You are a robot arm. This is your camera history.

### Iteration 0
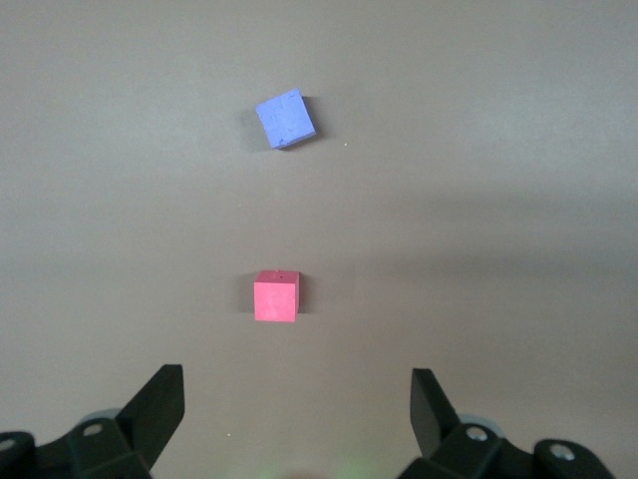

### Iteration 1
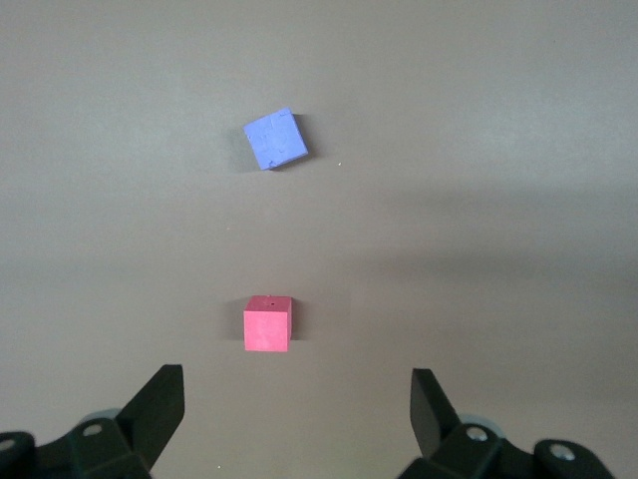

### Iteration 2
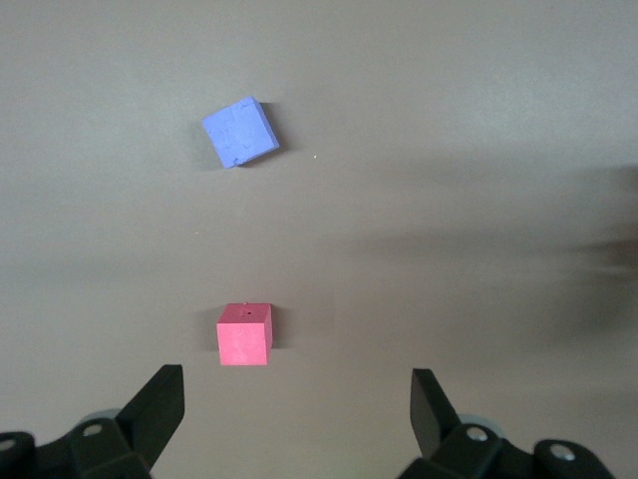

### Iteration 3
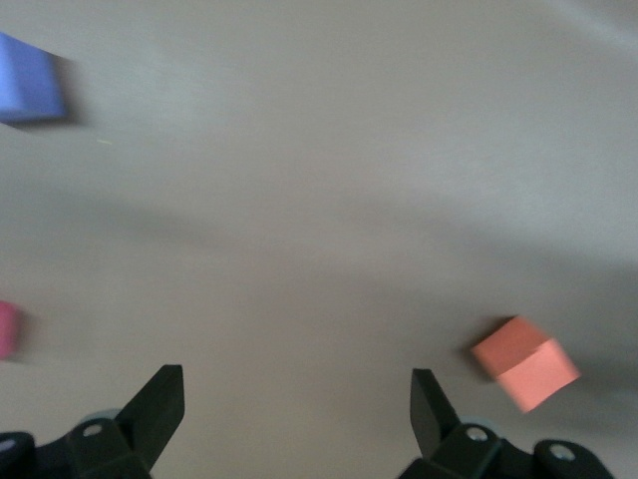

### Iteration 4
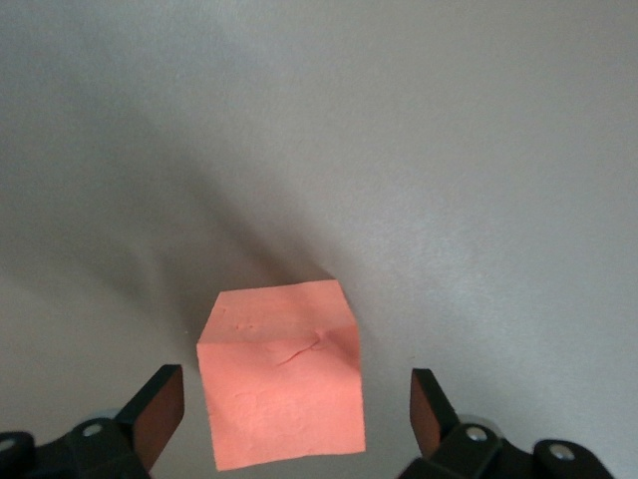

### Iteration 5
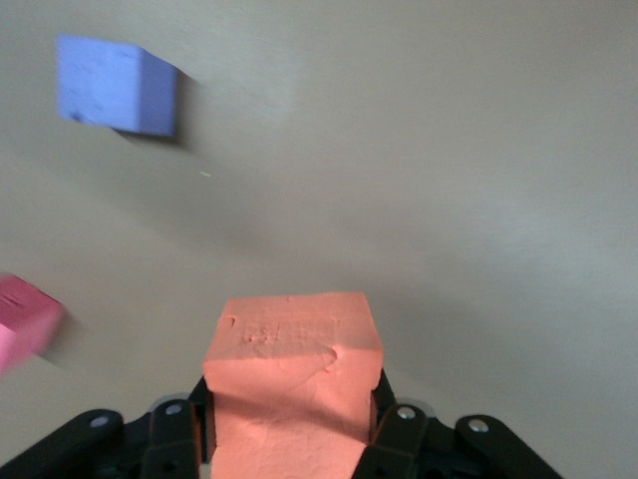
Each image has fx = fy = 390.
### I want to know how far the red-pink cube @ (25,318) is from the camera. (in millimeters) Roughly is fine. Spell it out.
Three hundred forty-nine millimetres.

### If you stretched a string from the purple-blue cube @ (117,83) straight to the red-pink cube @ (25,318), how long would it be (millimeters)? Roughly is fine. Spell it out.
Two hundred thirty-three millimetres.

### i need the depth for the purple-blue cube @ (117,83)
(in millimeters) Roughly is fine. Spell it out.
Two hundred seventy-seven millimetres.

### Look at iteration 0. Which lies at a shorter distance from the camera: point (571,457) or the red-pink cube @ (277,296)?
Point (571,457).

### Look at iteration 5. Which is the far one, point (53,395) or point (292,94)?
Point (53,395).

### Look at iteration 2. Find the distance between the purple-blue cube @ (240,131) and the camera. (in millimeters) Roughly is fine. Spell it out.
Four hundred nineteen millimetres.

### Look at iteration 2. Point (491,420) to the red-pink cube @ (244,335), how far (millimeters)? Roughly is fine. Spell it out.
Four hundred millimetres.

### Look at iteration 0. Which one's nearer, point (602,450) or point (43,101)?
Point (43,101).

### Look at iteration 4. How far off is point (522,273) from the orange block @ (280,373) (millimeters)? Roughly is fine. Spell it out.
One hundred forty-six millimetres.

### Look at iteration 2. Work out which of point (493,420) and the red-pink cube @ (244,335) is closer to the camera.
The red-pink cube @ (244,335).

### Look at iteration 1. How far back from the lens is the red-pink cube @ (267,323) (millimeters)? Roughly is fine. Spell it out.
Five hundred twenty-three millimetres.

